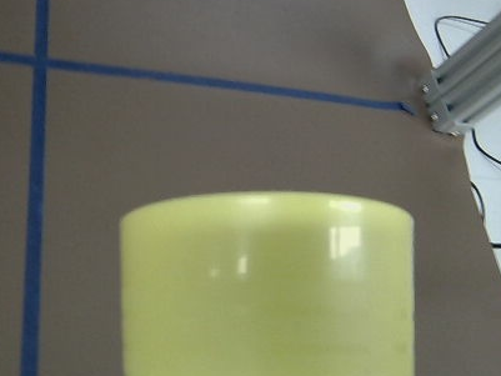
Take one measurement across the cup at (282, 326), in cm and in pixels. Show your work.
True size ~ 5.4 cm
Edge pixels: (123, 326), (414, 326)
Size in the image = 414 - 123 = 291 px
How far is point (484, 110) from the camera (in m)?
0.530
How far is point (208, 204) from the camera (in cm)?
9.5
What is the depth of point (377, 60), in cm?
58.9
